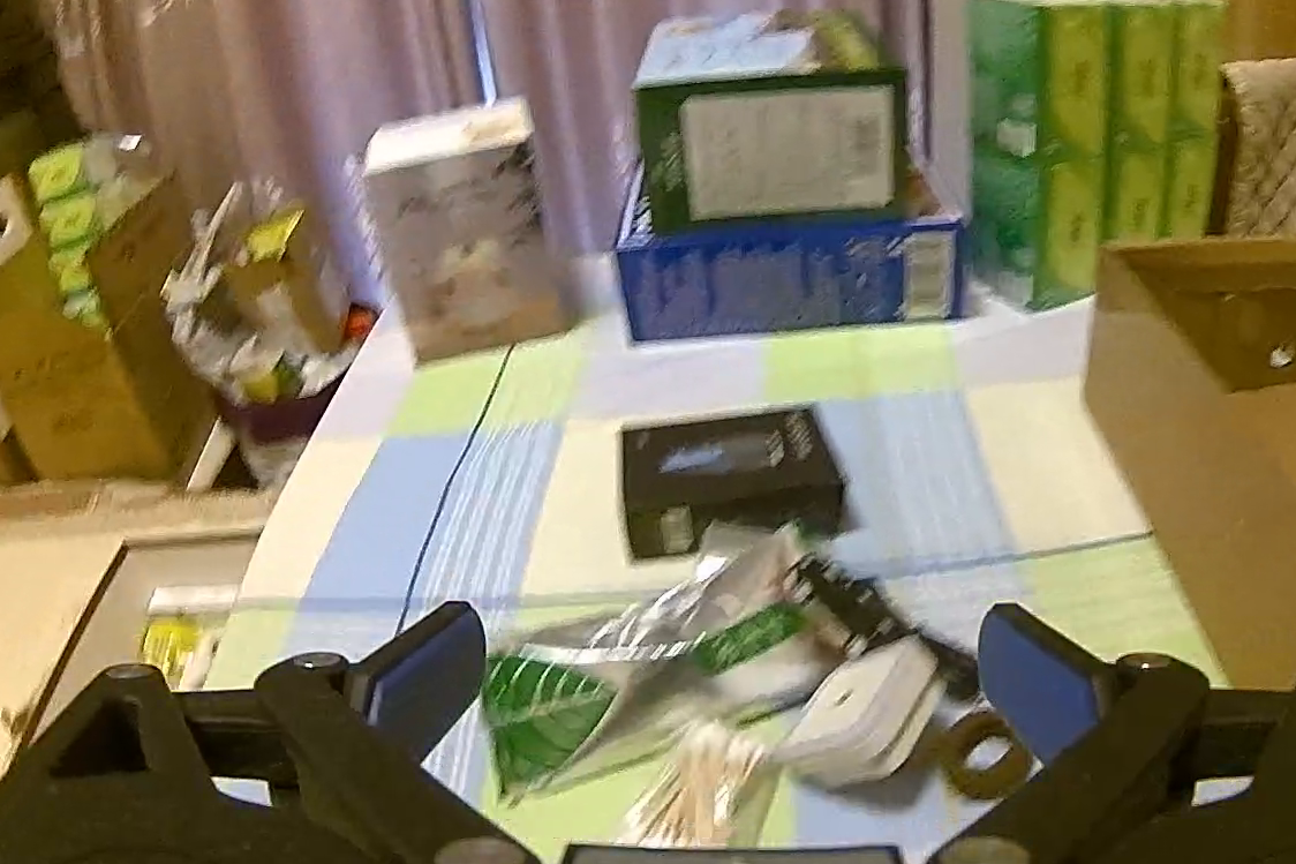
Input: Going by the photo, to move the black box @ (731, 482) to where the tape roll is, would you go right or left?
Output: Right.
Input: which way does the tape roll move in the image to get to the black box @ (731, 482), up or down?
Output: Up.
